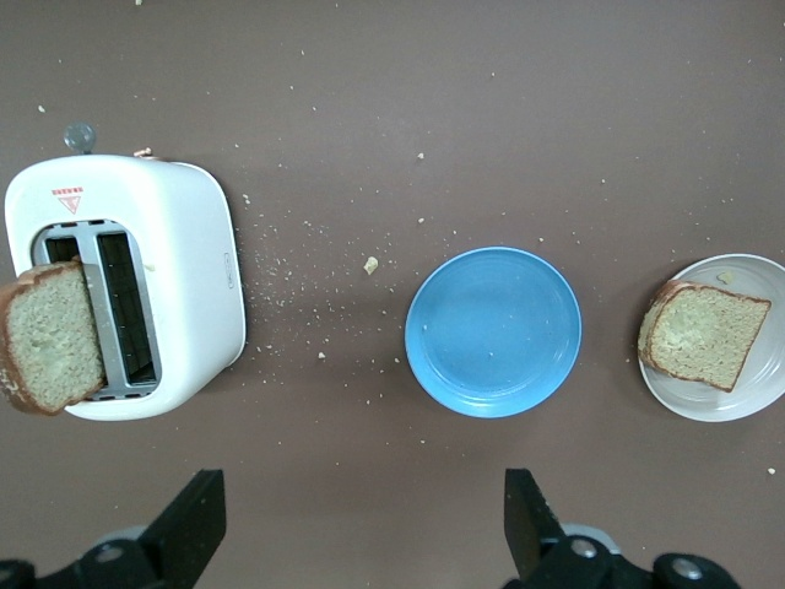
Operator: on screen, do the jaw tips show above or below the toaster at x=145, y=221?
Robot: below
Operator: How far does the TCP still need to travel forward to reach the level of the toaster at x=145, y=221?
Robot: 8.5 inches
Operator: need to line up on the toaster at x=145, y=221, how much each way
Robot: 7.3 inches left / 4.1 inches up
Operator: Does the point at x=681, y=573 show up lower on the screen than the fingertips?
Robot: yes
